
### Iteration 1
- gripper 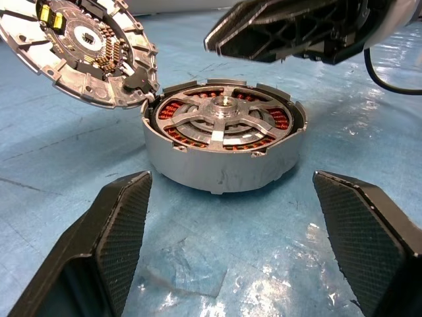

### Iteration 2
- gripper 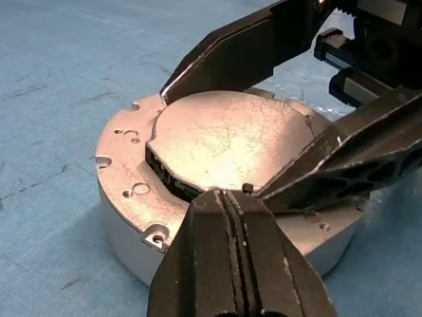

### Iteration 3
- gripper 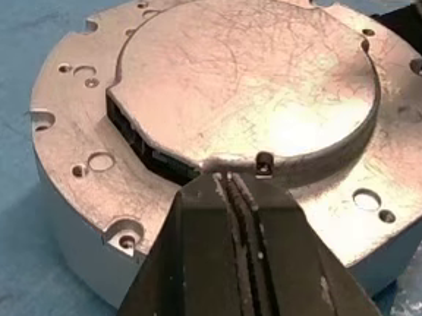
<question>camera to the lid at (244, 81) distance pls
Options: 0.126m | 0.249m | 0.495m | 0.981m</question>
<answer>0.126m</answer>
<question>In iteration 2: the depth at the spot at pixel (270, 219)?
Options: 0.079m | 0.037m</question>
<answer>0.079m</answer>
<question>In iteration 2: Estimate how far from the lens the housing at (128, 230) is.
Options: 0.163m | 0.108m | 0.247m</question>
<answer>0.108m</answer>
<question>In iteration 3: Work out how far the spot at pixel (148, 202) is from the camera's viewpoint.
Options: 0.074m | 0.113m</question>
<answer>0.113m</answer>
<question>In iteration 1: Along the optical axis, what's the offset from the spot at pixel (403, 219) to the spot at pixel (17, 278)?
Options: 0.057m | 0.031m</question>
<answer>0.031m</answer>
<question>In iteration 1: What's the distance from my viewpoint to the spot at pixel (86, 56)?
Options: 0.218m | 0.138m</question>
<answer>0.138m</answer>
